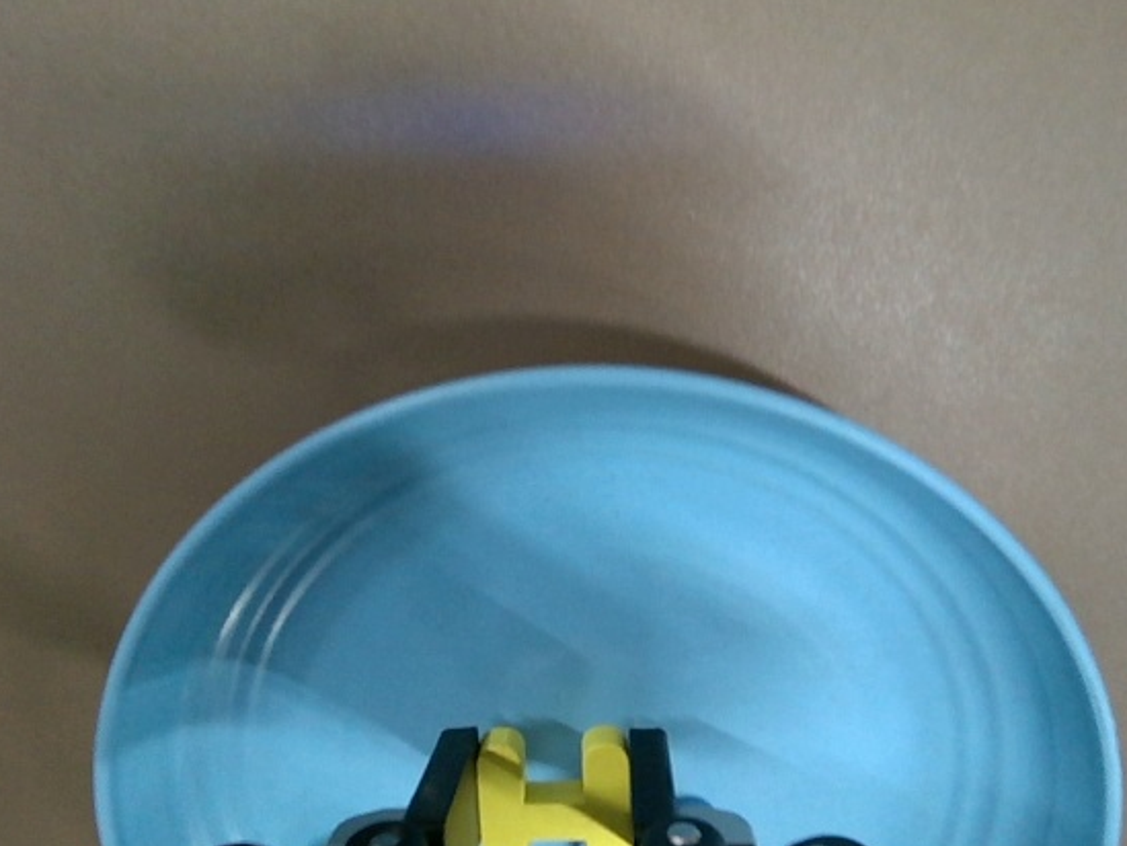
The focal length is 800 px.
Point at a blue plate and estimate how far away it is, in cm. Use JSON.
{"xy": [553, 553], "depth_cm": 15.0}
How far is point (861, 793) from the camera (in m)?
0.16
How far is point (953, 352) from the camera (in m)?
0.14
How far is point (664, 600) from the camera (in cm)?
15.3
